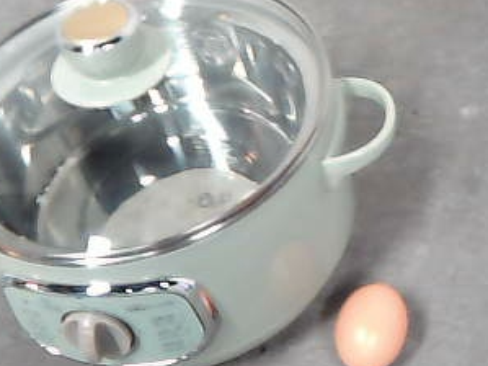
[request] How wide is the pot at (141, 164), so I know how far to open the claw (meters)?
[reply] Looks like 0.231 m.
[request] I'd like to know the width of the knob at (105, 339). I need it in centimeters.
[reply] Probably around 3.7 cm.
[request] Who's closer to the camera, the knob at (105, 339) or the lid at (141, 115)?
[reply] The knob, by the look of it.
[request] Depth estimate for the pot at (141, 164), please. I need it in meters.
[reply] Depth: 0.543 m.
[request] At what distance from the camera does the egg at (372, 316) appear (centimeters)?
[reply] Estimated at 43.7 cm.
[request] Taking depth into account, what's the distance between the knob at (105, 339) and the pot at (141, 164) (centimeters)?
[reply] Roughly 18.5 cm in a straight line.
